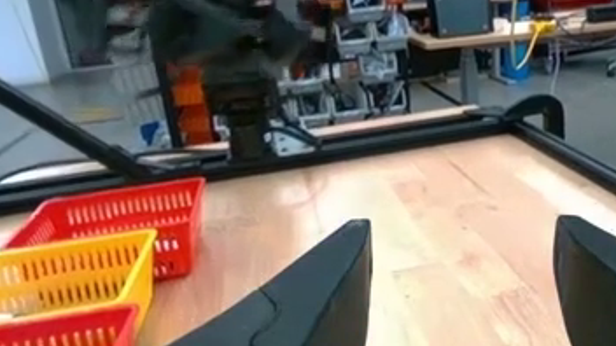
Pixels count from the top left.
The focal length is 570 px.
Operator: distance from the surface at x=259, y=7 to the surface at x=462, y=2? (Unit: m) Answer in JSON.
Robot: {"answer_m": 2.005}
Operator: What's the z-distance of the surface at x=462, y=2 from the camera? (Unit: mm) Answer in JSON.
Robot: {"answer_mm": 2232}
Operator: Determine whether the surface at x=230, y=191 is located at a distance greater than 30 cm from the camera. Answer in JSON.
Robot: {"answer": true}
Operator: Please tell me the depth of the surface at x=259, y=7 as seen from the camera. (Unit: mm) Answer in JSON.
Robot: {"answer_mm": 435}
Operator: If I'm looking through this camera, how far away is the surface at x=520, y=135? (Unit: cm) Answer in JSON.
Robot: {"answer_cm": 72.6}
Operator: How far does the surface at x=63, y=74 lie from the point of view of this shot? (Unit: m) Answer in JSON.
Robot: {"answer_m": 5.457}
